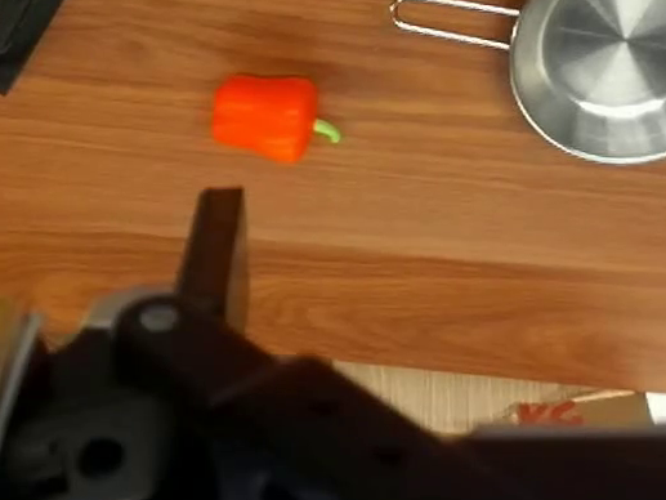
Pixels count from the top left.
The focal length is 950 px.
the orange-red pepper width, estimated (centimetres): 6.3
